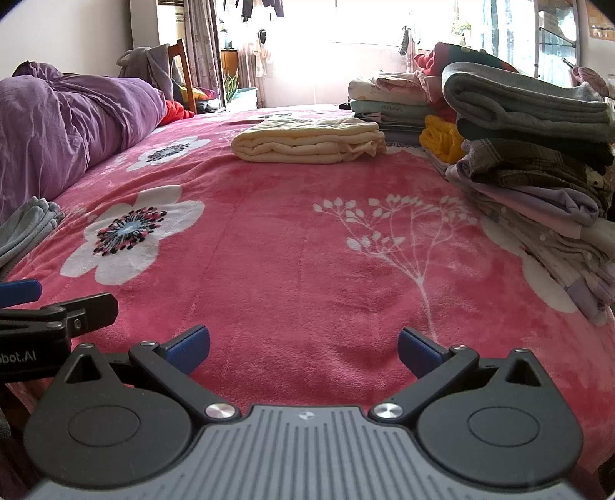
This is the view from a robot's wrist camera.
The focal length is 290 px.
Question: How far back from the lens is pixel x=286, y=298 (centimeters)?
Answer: 24.4 cm

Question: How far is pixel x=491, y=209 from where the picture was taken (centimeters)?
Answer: 33.1 cm

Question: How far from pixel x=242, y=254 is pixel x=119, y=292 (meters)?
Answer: 0.145 m

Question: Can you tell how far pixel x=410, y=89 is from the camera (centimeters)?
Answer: 49.1 cm

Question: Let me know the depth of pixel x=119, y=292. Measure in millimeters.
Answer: 259 mm

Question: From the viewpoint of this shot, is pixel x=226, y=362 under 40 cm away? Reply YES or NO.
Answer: YES

